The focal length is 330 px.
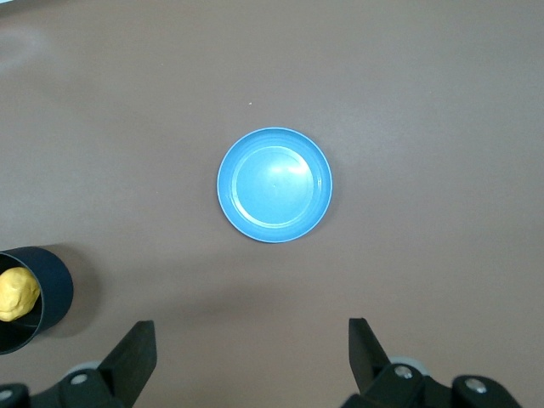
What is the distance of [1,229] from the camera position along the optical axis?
2.001ft

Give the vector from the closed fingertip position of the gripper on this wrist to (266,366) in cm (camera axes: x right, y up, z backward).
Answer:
(-0.3, -23.6, -43.6)

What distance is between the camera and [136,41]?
23.10 inches

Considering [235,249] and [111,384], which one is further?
[235,249]

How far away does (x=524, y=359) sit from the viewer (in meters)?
0.582

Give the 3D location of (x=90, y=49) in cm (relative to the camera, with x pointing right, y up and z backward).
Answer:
(-33.3, 28.2, -59.1)

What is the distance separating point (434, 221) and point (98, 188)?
0.610 meters

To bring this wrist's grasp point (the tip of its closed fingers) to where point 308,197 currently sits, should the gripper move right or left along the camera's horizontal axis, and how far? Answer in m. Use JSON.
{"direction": "right", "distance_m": 0.072}

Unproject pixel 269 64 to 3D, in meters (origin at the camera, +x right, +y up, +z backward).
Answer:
(-0.009, 0.249, -0.579)

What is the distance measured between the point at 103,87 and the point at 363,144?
0.479 m

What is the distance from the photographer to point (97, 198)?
60.1cm

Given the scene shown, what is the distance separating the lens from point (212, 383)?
0.605 meters

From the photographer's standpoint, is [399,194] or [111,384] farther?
[399,194]

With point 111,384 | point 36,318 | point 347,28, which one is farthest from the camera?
point 36,318

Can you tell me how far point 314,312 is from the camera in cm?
59.3

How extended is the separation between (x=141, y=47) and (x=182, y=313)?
1.602 feet

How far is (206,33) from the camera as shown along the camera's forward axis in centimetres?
58.1

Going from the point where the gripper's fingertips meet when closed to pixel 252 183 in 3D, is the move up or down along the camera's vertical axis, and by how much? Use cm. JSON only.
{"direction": "up", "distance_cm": 9.9}

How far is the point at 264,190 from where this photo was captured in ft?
1.905

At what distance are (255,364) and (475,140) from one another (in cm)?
56.0

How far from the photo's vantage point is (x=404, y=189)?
57.8cm

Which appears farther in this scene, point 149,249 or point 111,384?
point 149,249

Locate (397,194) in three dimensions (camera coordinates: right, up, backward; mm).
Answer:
(217, 20, -579)

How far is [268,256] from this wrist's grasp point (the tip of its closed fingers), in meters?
0.430

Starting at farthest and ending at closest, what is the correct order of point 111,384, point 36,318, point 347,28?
point 36,318 > point 347,28 > point 111,384

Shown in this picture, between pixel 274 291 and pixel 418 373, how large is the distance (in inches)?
19.83

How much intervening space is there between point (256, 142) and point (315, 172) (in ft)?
0.379
